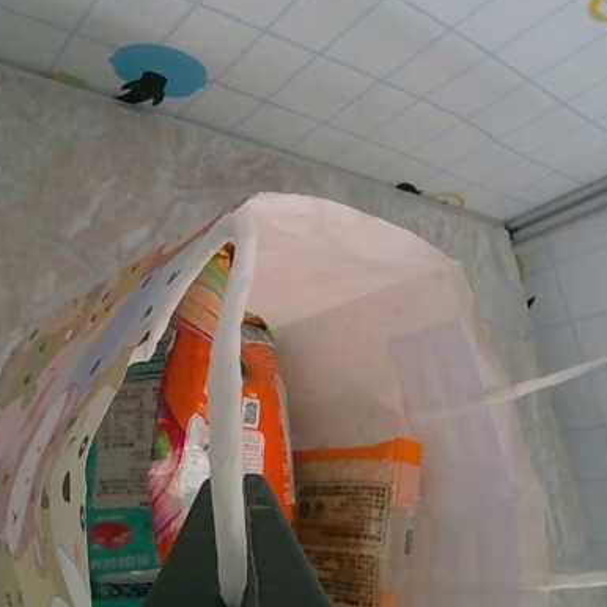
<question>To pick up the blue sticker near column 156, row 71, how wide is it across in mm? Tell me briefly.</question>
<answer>Something like 79 millimeters.</answer>
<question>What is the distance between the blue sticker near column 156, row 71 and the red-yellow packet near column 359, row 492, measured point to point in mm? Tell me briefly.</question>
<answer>About 406 millimeters apart.</answer>
